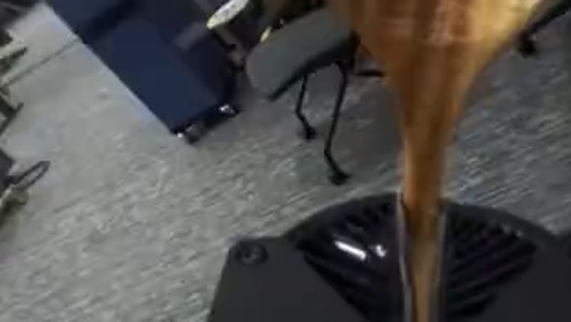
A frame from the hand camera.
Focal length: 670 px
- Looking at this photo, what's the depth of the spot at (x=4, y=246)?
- 4.03 m
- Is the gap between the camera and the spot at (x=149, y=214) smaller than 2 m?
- no
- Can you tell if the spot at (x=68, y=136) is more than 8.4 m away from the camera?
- no
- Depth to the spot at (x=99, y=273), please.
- 3.09 m
